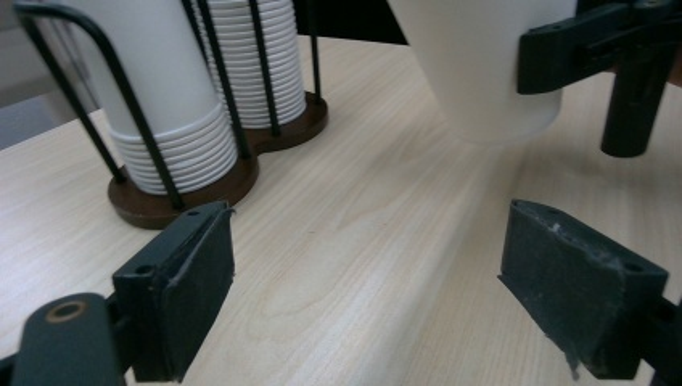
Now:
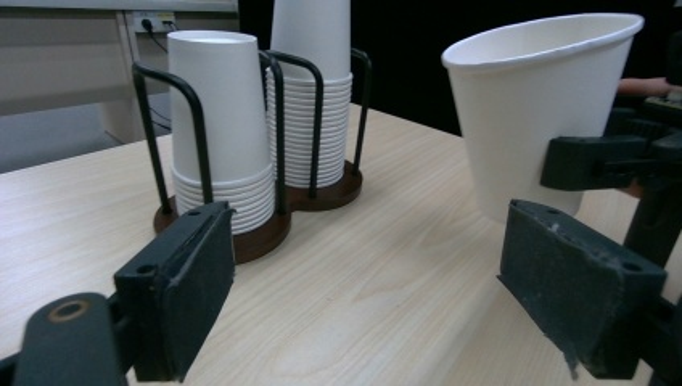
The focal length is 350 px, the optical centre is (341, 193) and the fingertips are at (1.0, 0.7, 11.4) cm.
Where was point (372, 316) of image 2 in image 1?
[360, 239]
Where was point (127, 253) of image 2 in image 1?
[88, 232]
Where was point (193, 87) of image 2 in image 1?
[94, 20]
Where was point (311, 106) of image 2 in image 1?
[249, 32]
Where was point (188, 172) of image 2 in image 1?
[125, 129]
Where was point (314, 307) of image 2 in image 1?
[298, 243]
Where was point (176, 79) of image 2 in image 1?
[69, 12]
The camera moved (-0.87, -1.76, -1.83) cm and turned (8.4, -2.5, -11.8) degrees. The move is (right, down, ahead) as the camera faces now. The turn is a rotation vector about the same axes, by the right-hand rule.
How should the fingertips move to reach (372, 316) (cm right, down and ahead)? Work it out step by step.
Match in image 1: (360, 239)
Lens distortion: small
Without the rotation = (360, 239) rotated by (-8.4, 2.5, 11.8) degrees = (361, 297)
Shift in y = 297 - 316 = -19 px
Pixels from centre = 297 - 193 = 104 px
Depth = (focal length · move down - pixels from centre · move ahead) / shift = (350 · (-1.76) - 104 · (-1.83)) / (-19) = (-616 - (-190.32)) / (-19) = -425.68 / (-19) = 22.4 cm
Right of the camera = (x - centre x) · depth / focal length = (372 - 341) · 22.4 / 350 = 2.0 cm
Down from the camera = (y - centre y) · depth / focal length = (316 - 193) · 22.4 / 350 = 7.9 cm
Offset = (right, down, depth) - fingertips = (2.0, 7.9, 22.4) - (1.0, 0.7, 11.4) = (1.0, 7.2, 11.0) cm
Between the fingers? no
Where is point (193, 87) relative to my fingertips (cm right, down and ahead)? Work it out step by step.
Match in image 1: (94, 20)
Lens distortion: small
Without the rotation = (94, 20) rotated by (-8.4, 2.5, 11.8) degrees = (163, 43)
Shift in y = 43 - 87 = -44 px
Pixels from centre = 43 - 193 = -150 px
Depth = (focal length · move down - pixels from centre · move ahead) / shift = (350 · (-1.76) - (-150) · (-1.83)) / (-44) = (-616 - 274.5) / (-44) = -890.5 / (-44) = 20.2 cm
Right of the camera = (x - centre x) · depth / focal length = (193 - 341) · 20.2 / 350 = -8.5 cm
Down from the camera = (y - centre y) · depth / focal length = (87 - 193) · 20.2 / 350 = -6.1 cm
Offset = (right, down, depth) - fingertips = (-8.5, -6.1, 20.2) - (1.0, 0.7, 11.4) = (-9.5, -6.8, 8.8) cm
Between the fingers? no
